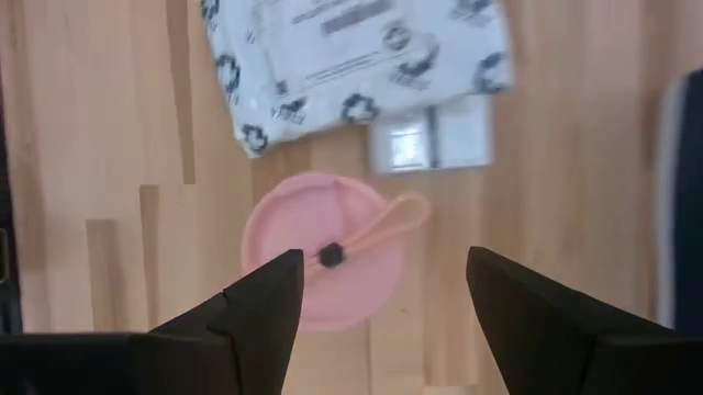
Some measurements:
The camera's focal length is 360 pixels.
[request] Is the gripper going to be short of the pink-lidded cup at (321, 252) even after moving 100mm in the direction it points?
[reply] No.
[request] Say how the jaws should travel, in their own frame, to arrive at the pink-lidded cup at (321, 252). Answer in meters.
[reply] Left by 0.027m, down by 0.036m, forward by 0.070m.
